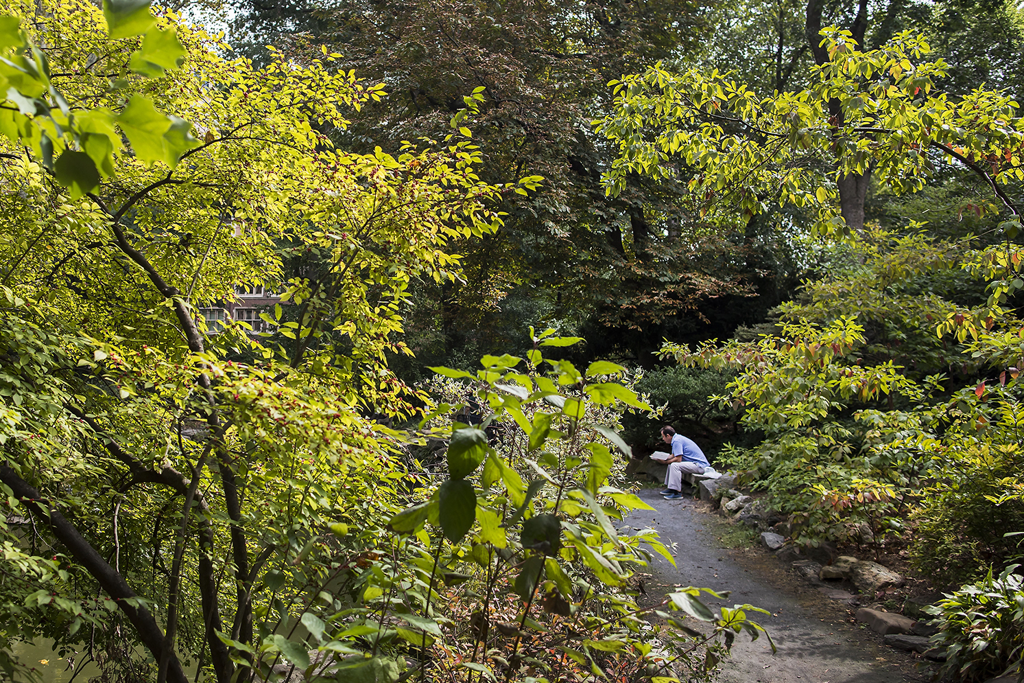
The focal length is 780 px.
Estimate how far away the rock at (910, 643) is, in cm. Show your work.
Opposite edges: (883, 637), (931, 646)
Real span ~ 32.9 cm
Span in pixels = sqrt((931 - 883)**2 + (646 - 637)**2) = 49 px
Depth = focal length * real span / span in pixels = 780 * 32.9 / 49 = 523.7 cm
